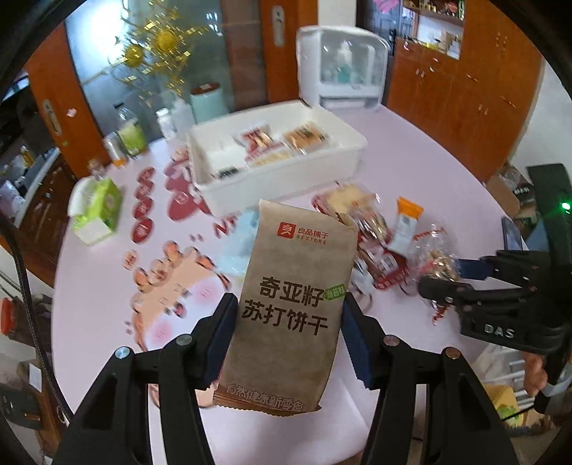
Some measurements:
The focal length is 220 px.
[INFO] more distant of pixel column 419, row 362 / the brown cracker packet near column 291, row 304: the brown cracker packet near column 291, row 304
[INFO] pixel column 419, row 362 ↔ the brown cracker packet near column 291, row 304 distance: 7 centimetres
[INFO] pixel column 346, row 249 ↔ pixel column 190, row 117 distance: 62 centimetres
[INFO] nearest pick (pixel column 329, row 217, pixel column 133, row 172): pixel column 329, row 217
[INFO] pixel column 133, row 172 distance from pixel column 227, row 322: 61 centimetres
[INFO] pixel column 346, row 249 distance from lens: 12 centimetres
